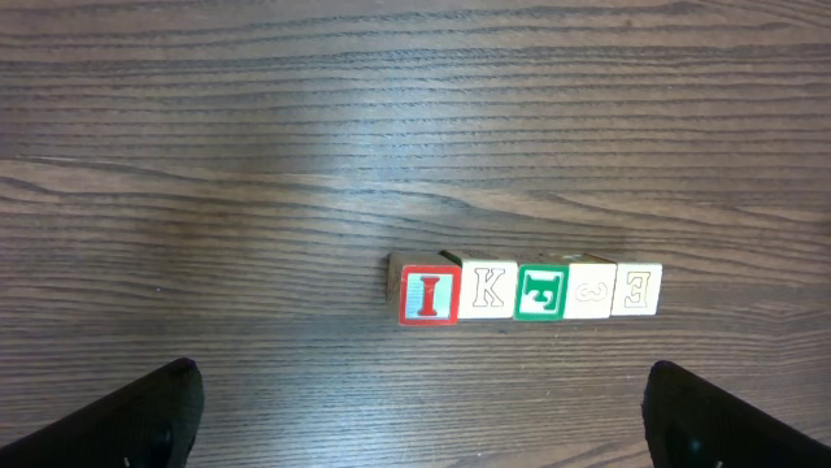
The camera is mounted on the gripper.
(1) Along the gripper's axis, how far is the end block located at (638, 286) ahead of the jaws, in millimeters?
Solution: It's 126mm.
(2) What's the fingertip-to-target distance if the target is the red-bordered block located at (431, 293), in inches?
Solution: 4.3in.
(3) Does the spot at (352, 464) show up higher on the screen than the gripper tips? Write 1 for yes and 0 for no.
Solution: 0.
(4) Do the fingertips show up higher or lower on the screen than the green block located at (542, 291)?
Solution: The fingertips are lower in the image.
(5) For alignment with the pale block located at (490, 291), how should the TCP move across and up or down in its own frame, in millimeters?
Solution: It's 37mm to the right and 46mm down.
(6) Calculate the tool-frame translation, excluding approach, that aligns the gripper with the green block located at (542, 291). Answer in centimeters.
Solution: Move 6.5cm to the right and 5.0cm down.
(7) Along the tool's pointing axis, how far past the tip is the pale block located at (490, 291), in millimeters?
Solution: Looks like 106mm.
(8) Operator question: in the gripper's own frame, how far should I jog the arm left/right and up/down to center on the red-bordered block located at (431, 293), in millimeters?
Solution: Move 8mm to the right and 42mm down.
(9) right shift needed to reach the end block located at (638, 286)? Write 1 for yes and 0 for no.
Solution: 1
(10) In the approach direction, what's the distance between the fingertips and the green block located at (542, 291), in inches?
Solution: The green block located at (542, 291): 4.4in.
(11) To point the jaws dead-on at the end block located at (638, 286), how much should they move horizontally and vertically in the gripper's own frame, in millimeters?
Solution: It's 123mm to the right and 56mm down in the gripper's frame.
